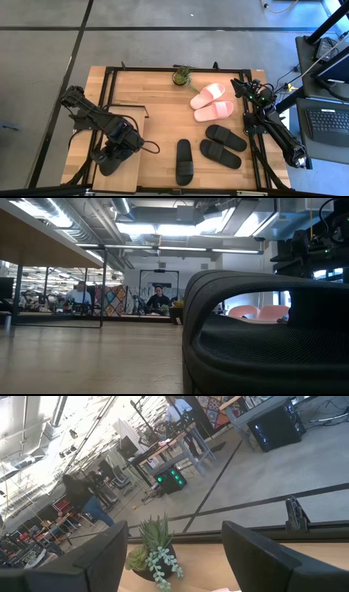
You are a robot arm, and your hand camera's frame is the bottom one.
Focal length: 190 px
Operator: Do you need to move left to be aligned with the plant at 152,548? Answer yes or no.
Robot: yes
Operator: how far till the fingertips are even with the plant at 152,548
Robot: approx. 22.6 centimetres
